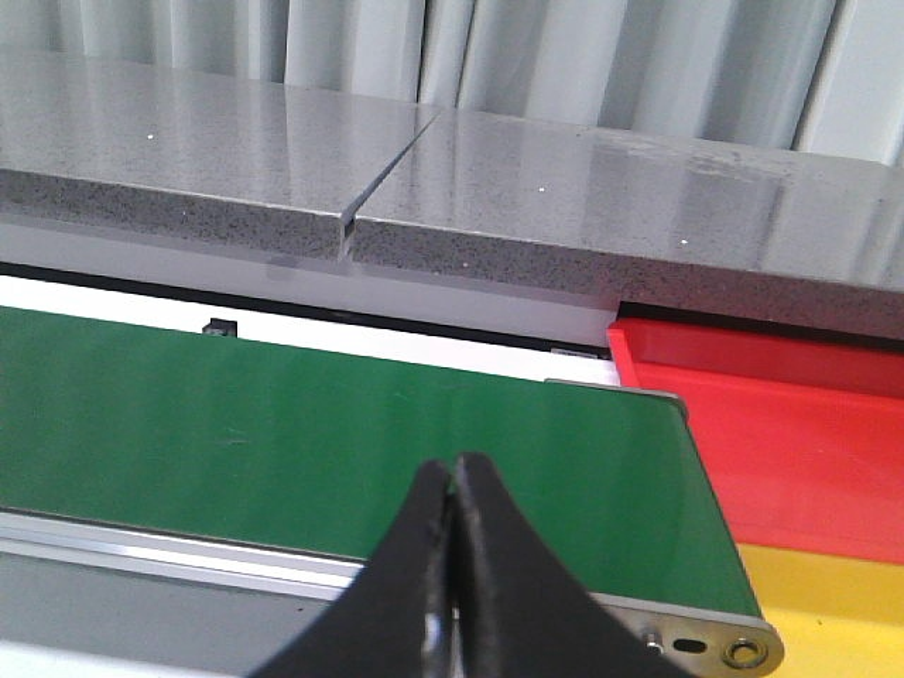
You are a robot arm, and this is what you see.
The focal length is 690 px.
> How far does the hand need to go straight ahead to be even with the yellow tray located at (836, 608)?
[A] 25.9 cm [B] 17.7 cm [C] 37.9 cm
B
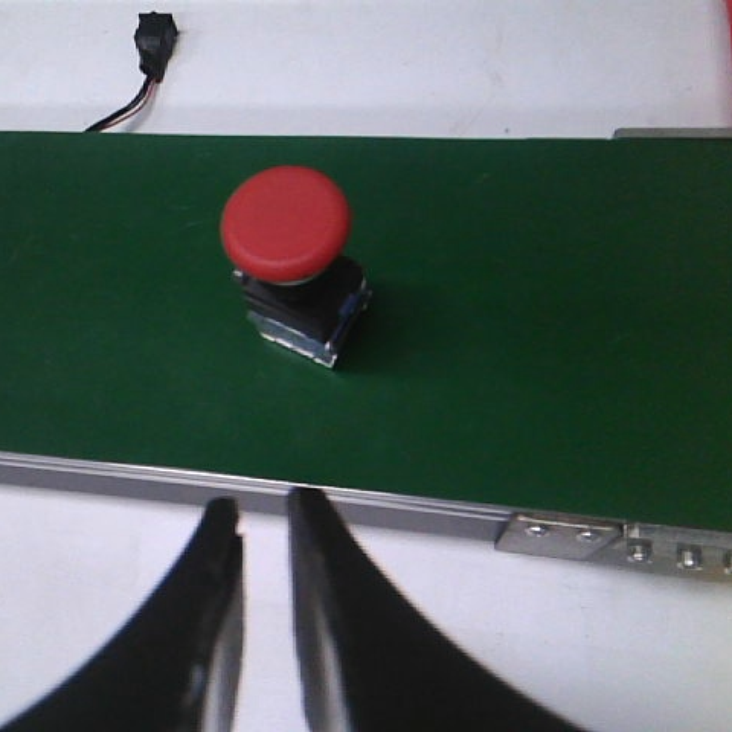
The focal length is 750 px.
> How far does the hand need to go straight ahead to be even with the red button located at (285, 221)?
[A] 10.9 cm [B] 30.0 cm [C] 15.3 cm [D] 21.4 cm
A
